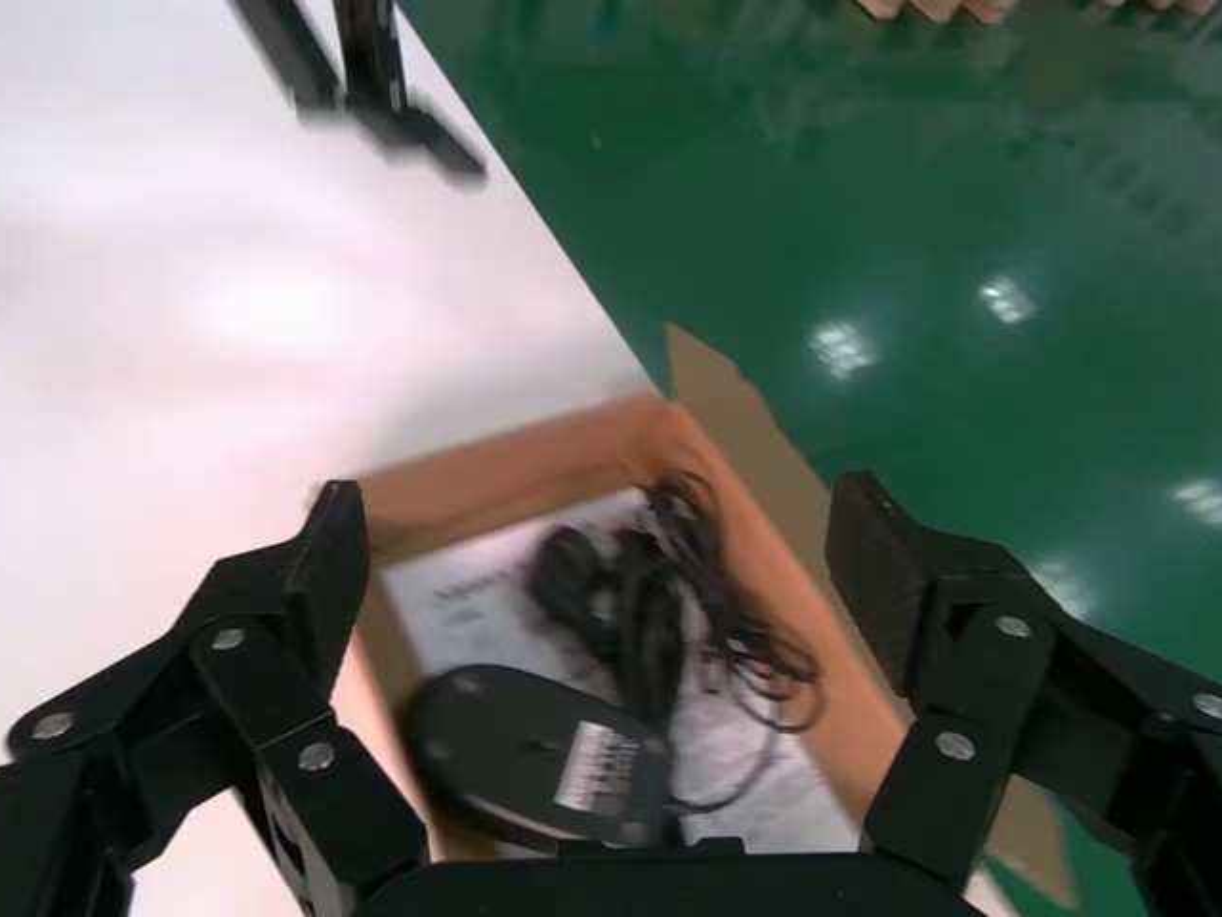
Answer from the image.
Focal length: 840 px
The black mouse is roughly 0.058 m across.
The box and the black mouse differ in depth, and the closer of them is the black mouse.
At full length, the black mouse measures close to 0.103 m.
